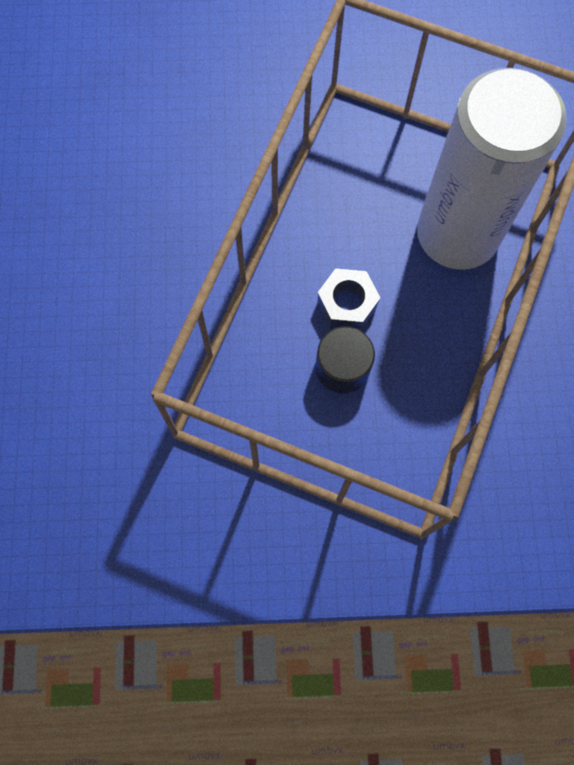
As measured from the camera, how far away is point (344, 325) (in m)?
0.509

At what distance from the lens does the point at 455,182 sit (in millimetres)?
441

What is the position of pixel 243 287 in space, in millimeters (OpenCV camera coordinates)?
(-27, -58, 516)

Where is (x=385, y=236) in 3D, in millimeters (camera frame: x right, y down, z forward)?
(62, -93, 534)

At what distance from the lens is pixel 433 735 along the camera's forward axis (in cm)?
132.5

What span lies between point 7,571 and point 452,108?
15.90 inches

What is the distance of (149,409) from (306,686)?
3.193 ft

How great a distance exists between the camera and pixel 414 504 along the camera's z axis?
15.67 inches

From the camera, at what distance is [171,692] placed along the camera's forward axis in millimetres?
1340

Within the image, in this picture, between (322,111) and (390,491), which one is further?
(322,111)

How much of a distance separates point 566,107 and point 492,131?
193mm

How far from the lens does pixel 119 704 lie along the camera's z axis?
4.376 feet

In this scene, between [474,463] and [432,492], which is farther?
[432,492]

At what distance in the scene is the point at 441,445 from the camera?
49.6cm

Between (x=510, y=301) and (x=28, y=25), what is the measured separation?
0.375m

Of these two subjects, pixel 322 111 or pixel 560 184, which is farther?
pixel 322 111

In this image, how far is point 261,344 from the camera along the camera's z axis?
512 mm
